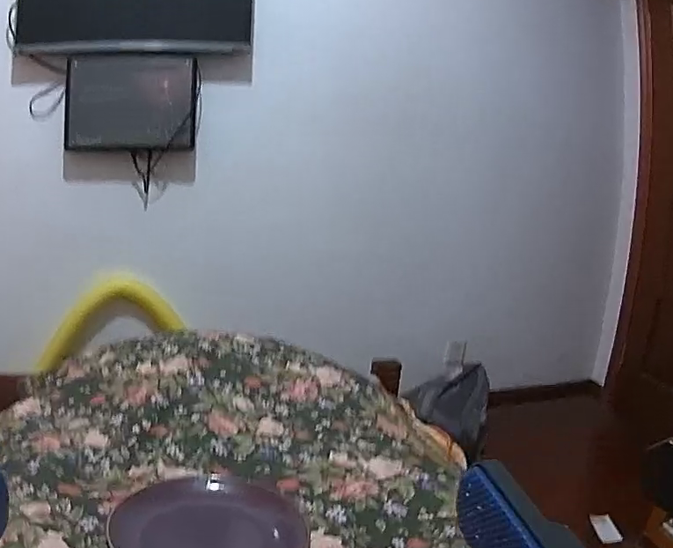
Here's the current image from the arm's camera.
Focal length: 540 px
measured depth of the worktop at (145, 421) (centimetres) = 69
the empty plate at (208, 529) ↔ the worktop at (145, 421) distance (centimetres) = 25
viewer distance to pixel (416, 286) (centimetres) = 200
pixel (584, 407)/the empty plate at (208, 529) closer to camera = empty plate at (208, 529)
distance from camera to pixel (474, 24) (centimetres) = 186
